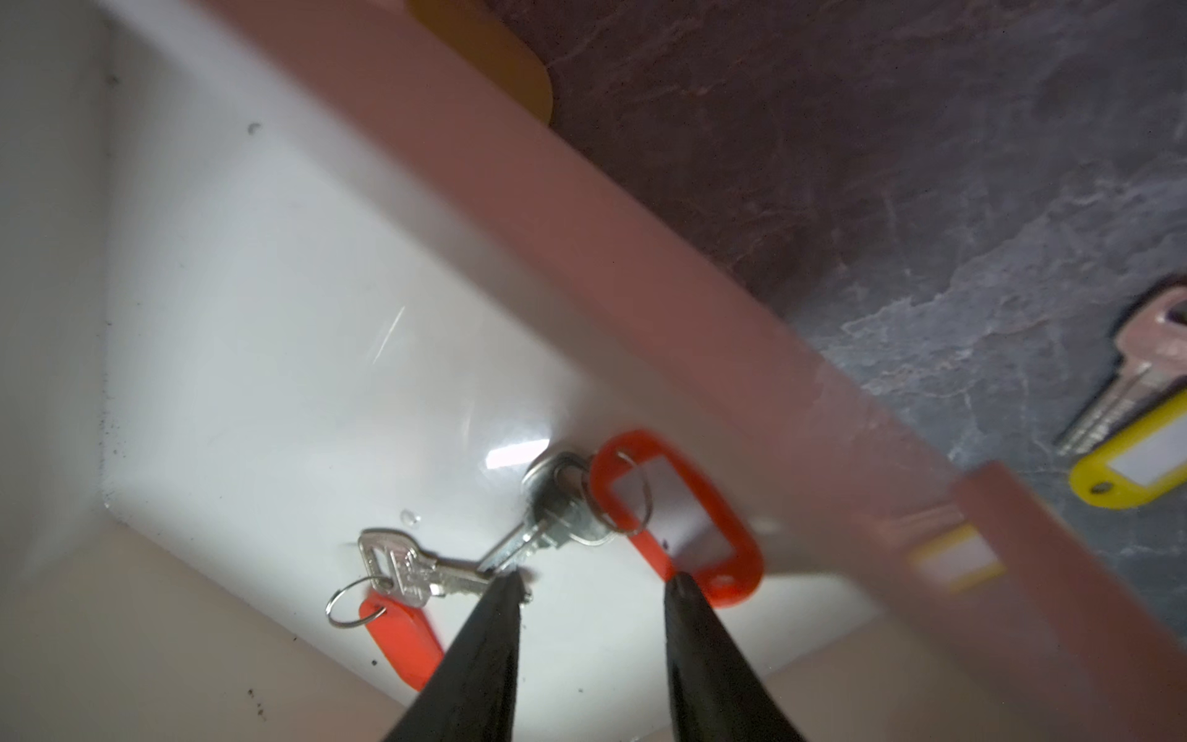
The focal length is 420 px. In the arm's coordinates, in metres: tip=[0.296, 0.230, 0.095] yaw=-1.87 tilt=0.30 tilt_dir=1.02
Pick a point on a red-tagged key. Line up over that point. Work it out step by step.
Red-tagged key: at (694, 537)
Spot straight below the gripper: (599, 568)
Gap right in the image ~ 0.021 m
Gap up in the image ~ 0.016 m
Image right, in the arm's axes = (cos(yaw), sin(yaw)) = (cos(-1.87), sin(-1.87)) = (-0.295, -0.956)
Image up, in the arm's axes = (-sin(yaw), cos(yaw)) = (0.956, -0.295)
Move = gap right * image right + gap up * image up = 0.021 * (-0.295, -0.956) + 0.016 * (0.956, -0.295) = (0.009, -0.025) m
New position = tip + move = (0.296, 0.230) + (0.009, -0.025) = (0.305, 0.205) m
Distance to move = sqrt(0.009**2 + (-0.025)**2) = 0.027 m
Already lined up (within 0.02 m)? 0.027 >= 0.02, so no
